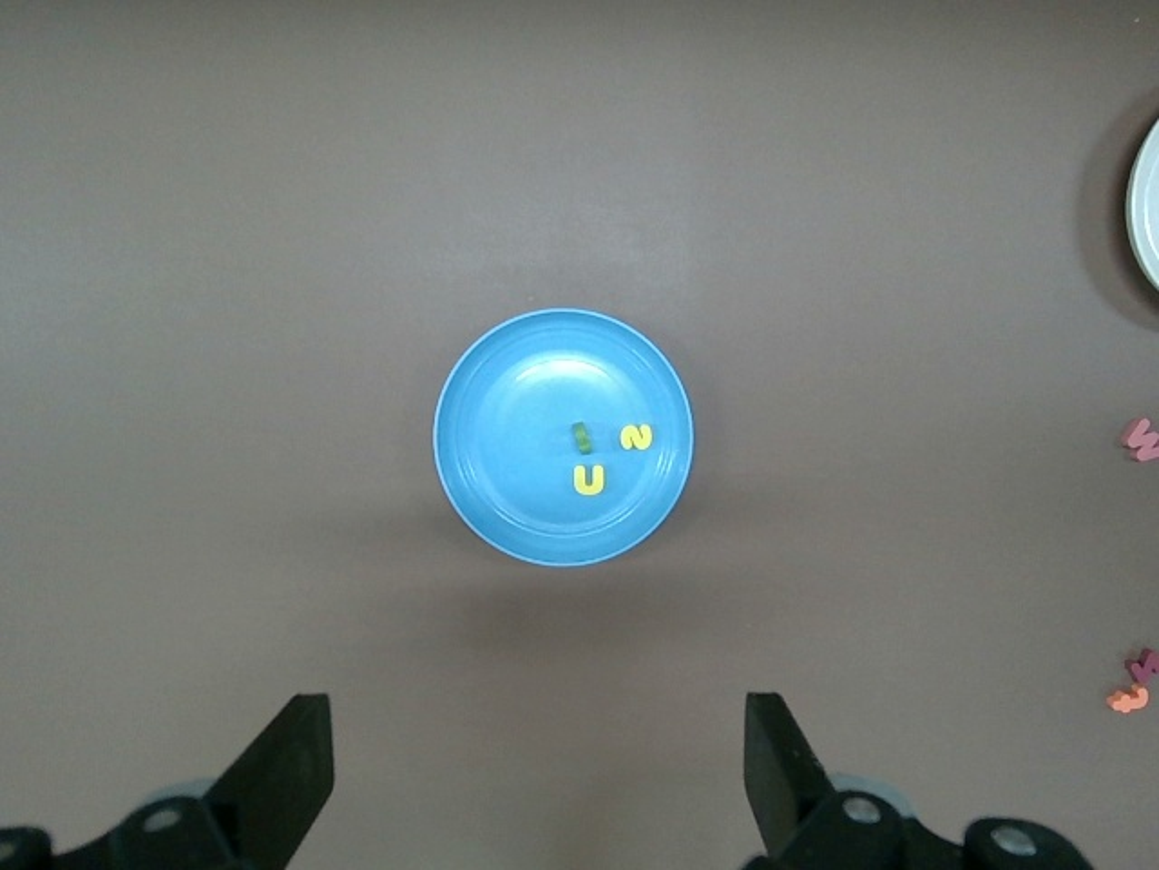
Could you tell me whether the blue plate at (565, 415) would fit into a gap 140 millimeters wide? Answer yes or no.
No
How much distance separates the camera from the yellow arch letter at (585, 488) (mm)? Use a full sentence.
In this image, the depth of the yellow arch letter at (585, 488) is roughly 552 millimeters.
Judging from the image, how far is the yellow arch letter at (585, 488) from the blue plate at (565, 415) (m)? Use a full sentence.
Measured point to point, the yellow arch letter at (585, 488) and the blue plate at (565, 415) are 0.059 meters apart.
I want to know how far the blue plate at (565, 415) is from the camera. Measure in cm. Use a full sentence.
Looking through the camera, the blue plate at (565, 415) is about 55.0 centimeters away.
